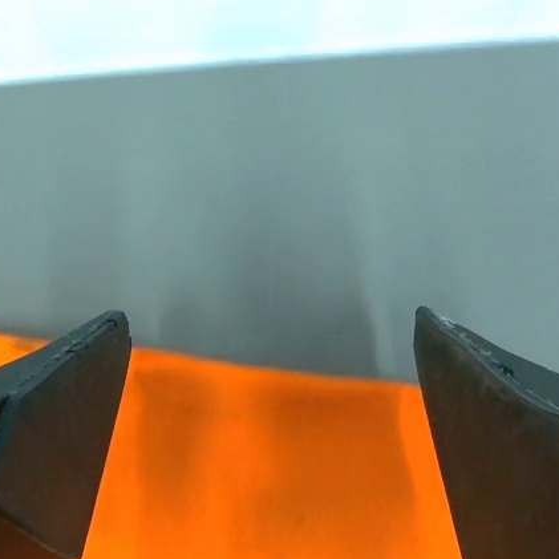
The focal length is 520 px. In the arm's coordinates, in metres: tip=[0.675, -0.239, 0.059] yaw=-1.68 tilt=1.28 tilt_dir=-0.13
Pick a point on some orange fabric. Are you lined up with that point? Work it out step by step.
Orange fabric: at (246, 470)
Where the gripper would land if it went straight down: (266, 343)
Error right in the image ≈ -0.007 m
Error up in the image ≈ -0.039 m
Image right, in the arm's axes = (cos(yaw), sin(yaw)) = (cos(-1.68), sin(-1.68)) = (-0.109, -0.994)
Image up, in the arm's axes = (-sin(yaw), cos(yaw)) = (0.994, -0.109)
Move = error right × image right + error up × image up = -0.007 × (-0.109, -0.994) + (-0.039) × (0.994, -0.109) = (-0.038, 0.011) m
Goal = tip + move = (0.675, -0.239) + (-0.038, 0.011) = (0.637, -0.228) m
Length of the move = √((-0.038)² + 0.011²) = 0.040 m
Lined up (within 0.02 m)? 0.040 ≥ 0.02, so no
